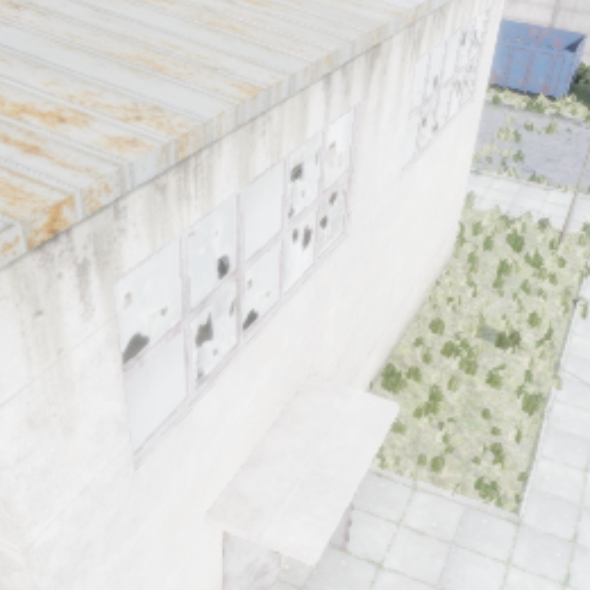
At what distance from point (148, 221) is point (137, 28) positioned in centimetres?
219

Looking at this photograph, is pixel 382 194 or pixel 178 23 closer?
pixel 178 23

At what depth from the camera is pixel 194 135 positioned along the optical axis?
5589mm

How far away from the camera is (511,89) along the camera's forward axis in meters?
35.6

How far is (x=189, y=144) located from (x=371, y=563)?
8.73 meters

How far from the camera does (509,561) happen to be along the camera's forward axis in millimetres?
11984

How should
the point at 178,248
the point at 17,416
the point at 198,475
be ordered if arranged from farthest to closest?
the point at 198,475 → the point at 178,248 → the point at 17,416

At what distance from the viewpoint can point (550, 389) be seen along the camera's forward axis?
16164mm

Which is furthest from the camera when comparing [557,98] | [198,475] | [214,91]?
[557,98]

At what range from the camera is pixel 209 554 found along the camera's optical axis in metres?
9.35

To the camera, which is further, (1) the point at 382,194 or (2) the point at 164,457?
(1) the point at 382,194

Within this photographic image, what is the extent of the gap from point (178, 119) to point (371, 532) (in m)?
9.03

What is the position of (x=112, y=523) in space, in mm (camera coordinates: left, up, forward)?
(1698, -2170, 6763)

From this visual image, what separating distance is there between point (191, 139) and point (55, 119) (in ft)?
3.06

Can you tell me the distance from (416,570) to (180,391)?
6280 mm

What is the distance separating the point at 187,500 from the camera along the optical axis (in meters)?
8.21

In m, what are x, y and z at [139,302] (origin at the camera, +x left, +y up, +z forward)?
(3.73, -0.30, 18.14)

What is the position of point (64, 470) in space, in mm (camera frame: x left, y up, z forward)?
(1829, -1438, 5849)

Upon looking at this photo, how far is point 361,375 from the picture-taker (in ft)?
48.0

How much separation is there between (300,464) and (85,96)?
18.6 feet

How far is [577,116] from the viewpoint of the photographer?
3286 centimetres

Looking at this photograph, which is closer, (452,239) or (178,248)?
(178,248)

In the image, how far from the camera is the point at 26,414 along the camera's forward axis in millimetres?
5247
